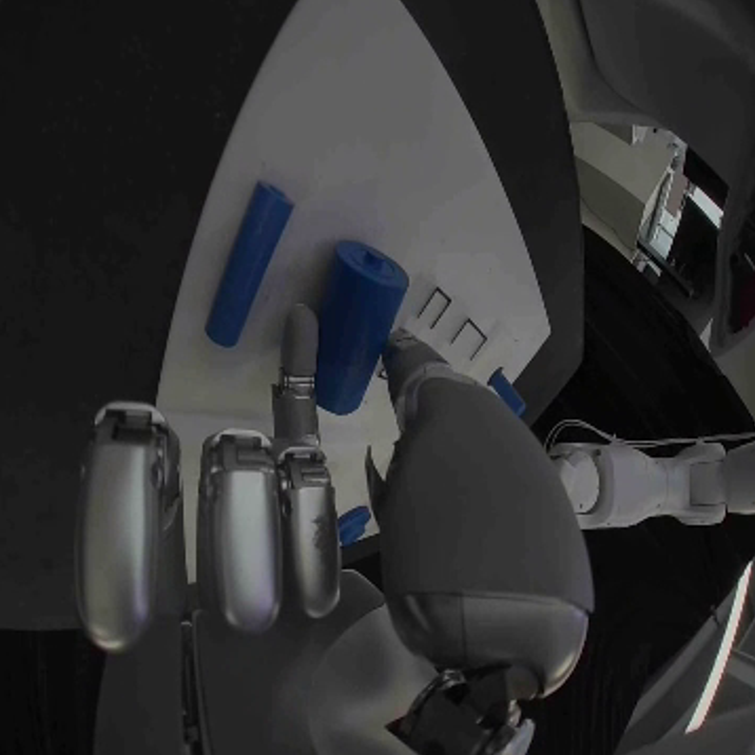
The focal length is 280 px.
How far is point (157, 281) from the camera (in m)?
0.088
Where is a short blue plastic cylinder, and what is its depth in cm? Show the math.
Pixel: (357, 325)
Edge pixels: (320, 320), (387, 339)
Size in pixels = sqrt((387 - 320)^2 + (339 - 320)^2) = 70 px
Real size ≈ 2.9 cm
Depth = focal length * real size / size in pixels = 280 * 2.9 / 70 = 11.6 cm
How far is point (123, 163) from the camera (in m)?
0.060
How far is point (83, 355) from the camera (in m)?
0.087
